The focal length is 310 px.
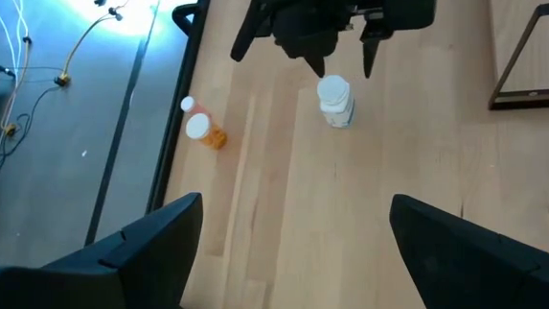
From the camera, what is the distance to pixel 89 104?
7.132ft

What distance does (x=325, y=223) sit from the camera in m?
0.451

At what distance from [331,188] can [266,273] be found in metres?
0.159

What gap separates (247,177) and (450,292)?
45.7 cm

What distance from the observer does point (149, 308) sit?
70 millimetres

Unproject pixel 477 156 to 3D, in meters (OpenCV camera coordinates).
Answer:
(0.264, 0.003, 0.405)

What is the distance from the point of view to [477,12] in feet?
1.527

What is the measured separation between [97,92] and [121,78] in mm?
224

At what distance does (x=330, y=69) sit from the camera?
531 millimetres

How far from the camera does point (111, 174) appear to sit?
1.868 m

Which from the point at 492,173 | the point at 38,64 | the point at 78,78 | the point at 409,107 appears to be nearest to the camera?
the point at 492,173

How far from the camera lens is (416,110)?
1.489 feet

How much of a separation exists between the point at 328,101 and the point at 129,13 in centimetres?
248.0

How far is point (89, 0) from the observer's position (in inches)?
104.22

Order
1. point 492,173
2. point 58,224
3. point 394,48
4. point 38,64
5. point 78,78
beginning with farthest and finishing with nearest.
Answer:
1. point 38,64
2. point 78,78
3. point 58,224
4. point 394,48
5. point 492,173

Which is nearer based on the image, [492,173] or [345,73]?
[492,173]

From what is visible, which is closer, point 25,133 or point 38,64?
point 25,133

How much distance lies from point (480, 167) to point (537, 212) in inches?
2.97

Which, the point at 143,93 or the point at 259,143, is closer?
the point at 259,143

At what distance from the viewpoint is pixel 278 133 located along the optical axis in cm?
52.9

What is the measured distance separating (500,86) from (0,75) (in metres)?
3.537

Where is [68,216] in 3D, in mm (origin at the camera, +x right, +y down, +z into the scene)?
(-1292, 388, 1895)

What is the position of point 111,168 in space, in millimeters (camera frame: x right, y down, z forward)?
(-1007, 86, 1886)
